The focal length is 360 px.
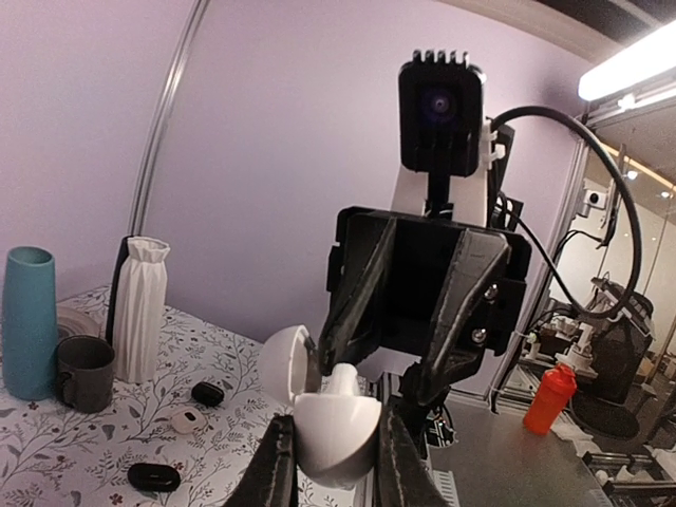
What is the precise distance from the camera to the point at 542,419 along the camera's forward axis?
2.269 ft

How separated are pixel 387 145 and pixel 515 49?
16.25 inches

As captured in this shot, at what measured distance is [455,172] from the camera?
0.147 meters

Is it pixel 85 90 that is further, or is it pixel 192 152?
pixel 192 152

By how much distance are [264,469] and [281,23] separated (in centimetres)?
93.8

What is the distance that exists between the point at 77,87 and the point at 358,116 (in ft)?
2.004

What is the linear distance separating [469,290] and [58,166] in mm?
760

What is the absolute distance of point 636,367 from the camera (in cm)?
169.9

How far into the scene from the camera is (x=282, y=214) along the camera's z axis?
833 millimetres

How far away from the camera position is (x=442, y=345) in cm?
10.3

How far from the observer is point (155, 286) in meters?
0.504

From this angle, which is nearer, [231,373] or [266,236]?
[231,373]

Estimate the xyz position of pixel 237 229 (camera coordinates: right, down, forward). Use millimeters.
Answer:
(-236, -45, 853)

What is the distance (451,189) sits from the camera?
0.164m

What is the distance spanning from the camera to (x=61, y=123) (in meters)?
0.531

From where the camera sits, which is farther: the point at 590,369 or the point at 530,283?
the point at 590,369

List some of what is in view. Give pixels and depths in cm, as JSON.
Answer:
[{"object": "teal cylindrical vase", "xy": [26, 322], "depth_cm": 34.3}, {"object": "white ribbed vase", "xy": [139, 322], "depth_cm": 49.7}, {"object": "dark mug", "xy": [85, 372], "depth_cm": 38.2}]

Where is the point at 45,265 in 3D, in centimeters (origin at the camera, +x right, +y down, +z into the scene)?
(-36.7, 2.2, 35.8)
